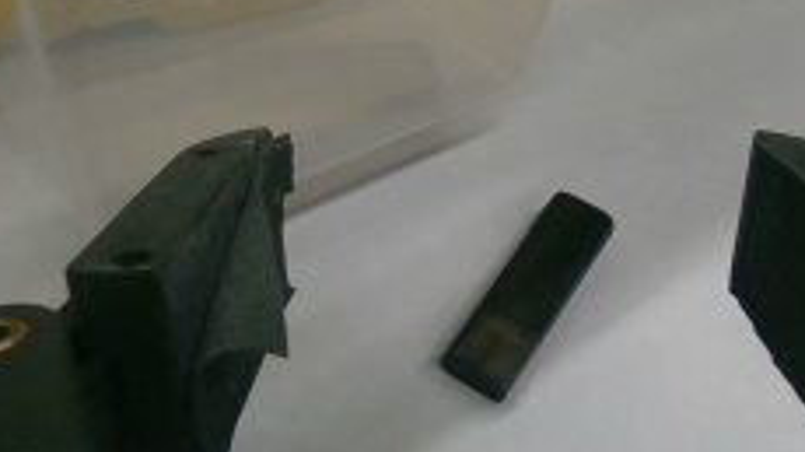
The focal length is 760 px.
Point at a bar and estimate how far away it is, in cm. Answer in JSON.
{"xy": [530, 292], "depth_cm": 17.9}
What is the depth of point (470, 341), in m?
0.17
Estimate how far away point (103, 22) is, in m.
0.11
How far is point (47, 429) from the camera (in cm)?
6.1
